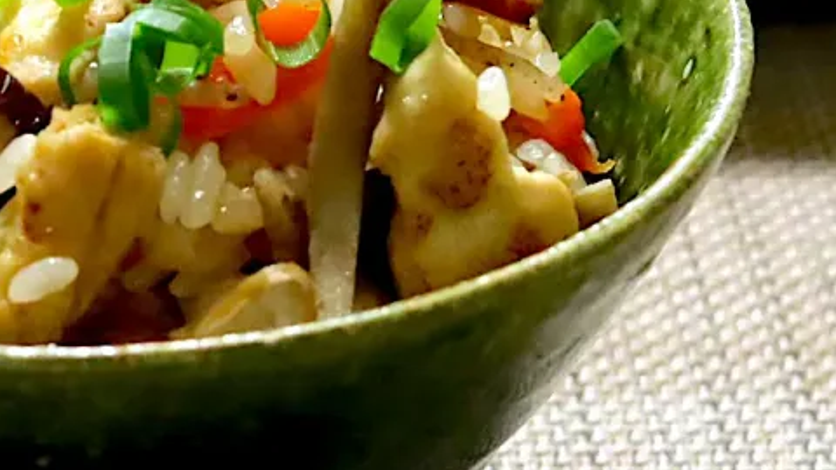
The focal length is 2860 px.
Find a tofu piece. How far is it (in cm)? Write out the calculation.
Position in the image: (458, 180)
Edges: (410, 63), (495, 268)
Span in pixels = √((495 - 410)² + (268 - 63)²) = 222 px
True span ≈ 2.0 cm
Depth = focal length × true span / span in pixels = 2860 × 2.0 / 222 = 25.8 cm
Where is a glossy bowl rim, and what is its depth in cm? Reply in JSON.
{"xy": [60, 355], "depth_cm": 22.8}
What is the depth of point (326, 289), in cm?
25.6
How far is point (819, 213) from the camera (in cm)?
36.6
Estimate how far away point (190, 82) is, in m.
0.262
